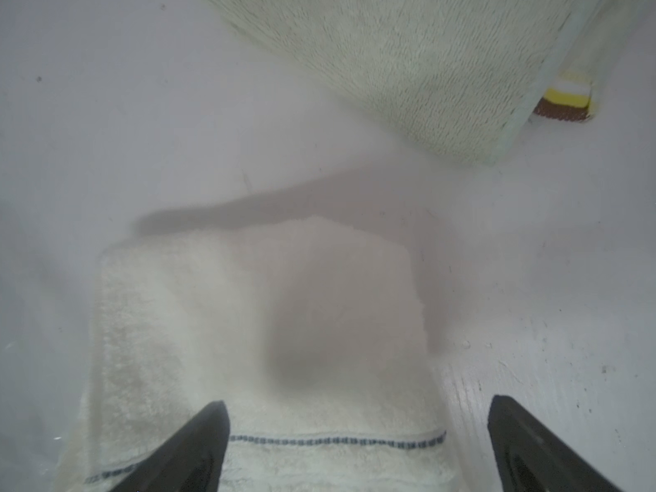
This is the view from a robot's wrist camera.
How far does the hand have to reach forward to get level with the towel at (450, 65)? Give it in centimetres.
8.2 cm.
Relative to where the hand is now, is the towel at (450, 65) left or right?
Right, I think.
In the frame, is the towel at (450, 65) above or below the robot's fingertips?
In the frame, the towel at (450, 65) is above the robot's fingertips.
